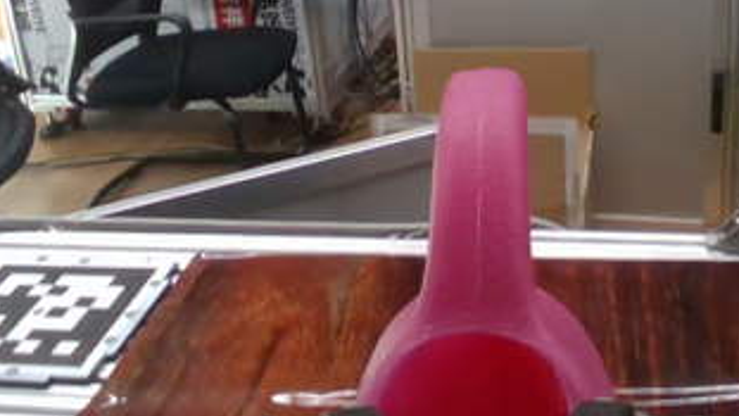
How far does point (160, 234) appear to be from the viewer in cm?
110.4

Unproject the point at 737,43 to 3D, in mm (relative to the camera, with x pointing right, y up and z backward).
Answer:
(790, 349, -2222)

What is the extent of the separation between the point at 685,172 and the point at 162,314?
1.706m

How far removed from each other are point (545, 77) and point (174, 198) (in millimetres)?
1269

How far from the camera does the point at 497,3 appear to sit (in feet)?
7.616

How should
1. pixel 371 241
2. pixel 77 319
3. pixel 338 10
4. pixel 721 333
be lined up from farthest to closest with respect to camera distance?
pixel 338 10 → pixel 371 241 → pixel 77 319 → pixel 721 333

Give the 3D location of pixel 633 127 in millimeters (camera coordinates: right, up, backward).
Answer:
(596, 180, -2381)

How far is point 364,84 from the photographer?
3985 millimetres

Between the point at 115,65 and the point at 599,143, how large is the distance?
1379 millimetres

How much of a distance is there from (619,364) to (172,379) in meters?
0.347

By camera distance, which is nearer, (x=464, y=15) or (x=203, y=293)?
(x=203, y=293)

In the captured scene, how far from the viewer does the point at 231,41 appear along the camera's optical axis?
3033 mm

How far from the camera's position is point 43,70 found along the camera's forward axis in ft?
12.372

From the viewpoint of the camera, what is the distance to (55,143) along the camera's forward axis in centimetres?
383.7

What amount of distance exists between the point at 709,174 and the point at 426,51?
2.319 ft

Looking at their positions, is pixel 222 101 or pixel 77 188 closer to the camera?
pixel 222 101

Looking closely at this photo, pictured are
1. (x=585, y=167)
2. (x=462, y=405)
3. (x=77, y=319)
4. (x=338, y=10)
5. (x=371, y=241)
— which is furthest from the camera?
(x=338, y=10)

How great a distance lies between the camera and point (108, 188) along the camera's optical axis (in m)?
3.445

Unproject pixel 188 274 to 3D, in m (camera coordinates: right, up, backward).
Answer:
(-0.164, -0.059, -1.022)

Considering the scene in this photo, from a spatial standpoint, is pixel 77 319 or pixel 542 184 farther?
pixel 542 184

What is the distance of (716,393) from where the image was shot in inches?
30.88

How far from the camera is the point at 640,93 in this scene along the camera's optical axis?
2338 millimetres

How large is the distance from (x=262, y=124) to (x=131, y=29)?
74.8cm
